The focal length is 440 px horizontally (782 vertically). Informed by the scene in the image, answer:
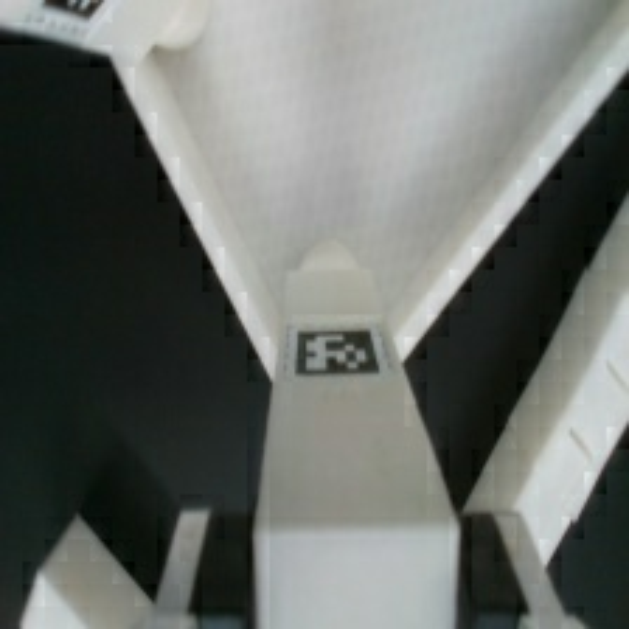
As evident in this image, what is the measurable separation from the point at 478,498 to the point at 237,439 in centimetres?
11.5

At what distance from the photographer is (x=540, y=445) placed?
0.180m

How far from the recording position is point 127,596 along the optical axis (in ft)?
0.737

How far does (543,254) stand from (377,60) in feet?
0.285

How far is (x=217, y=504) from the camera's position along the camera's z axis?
8.75 inches

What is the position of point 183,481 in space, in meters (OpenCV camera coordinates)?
(-0.067, 0.048, 0.222)

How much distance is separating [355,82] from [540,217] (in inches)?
3.42

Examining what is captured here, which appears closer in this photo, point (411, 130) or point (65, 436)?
point (411, 130)

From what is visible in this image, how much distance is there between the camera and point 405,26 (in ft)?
0.604

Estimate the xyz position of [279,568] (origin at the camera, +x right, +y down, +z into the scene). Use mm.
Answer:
(-6, 22, 67)

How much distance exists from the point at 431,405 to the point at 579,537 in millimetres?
80

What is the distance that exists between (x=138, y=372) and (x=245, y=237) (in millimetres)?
67

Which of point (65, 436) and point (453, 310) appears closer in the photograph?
point (453, 310)

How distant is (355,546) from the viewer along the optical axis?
2.62 inches

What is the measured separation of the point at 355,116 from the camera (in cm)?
19.0

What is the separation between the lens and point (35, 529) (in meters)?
0.232

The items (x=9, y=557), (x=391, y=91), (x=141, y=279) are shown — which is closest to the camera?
(x=391, y=91)

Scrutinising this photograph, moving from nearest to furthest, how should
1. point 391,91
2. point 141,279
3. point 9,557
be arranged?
point 391,91 → point 141,279 → point 9,557

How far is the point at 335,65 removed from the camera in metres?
0.188

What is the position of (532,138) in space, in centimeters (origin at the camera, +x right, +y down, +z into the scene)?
(8.4, -3.8, 17.6)

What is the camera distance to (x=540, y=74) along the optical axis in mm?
182

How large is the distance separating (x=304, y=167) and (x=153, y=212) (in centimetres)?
7.2

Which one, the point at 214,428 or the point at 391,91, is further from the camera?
the point at 214,428
